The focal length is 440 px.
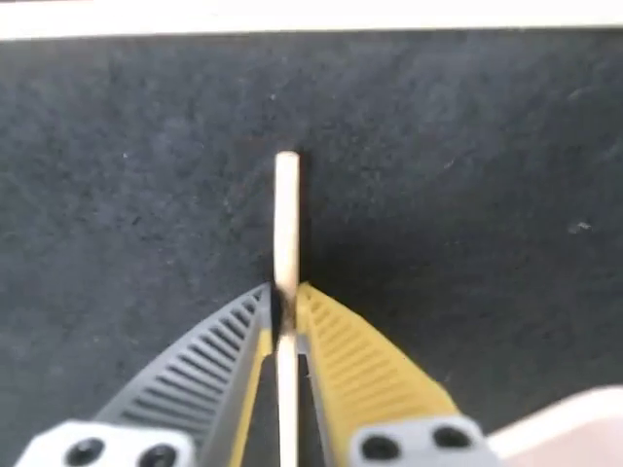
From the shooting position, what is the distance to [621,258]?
0.360ft

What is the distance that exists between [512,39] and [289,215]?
5.9 cm

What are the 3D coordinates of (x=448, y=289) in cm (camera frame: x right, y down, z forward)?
(3.9, 1.6, 11.7)

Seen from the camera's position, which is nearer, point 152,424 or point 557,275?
point 152,424

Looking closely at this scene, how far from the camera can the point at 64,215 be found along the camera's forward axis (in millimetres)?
111

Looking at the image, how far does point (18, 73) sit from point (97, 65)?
0.057ft

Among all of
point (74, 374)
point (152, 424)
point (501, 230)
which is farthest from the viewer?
point (74, 374)

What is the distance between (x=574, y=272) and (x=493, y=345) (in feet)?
0.099

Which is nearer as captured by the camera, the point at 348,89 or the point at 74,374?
the point at 348,89

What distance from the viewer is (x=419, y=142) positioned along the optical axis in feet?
0.318

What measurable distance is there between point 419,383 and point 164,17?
3.47 inches

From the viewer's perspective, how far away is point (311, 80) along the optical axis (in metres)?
0.091

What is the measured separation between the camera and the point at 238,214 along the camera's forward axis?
0.108 metres

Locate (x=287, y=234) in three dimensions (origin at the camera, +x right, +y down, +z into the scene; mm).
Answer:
(-3, 2, 110)

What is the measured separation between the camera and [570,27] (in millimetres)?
84

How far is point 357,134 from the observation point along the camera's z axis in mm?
97

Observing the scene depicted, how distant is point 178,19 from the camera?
0.285 ft

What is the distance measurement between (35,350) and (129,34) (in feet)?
0.336

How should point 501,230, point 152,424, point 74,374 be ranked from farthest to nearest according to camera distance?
1. point 74,374
2. point 501,230
3. point 152,424

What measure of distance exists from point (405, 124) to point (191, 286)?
70mm

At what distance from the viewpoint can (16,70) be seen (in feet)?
0.305

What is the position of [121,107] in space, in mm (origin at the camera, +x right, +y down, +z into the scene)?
(-39, -26, 96)

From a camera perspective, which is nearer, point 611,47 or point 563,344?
point 611,47
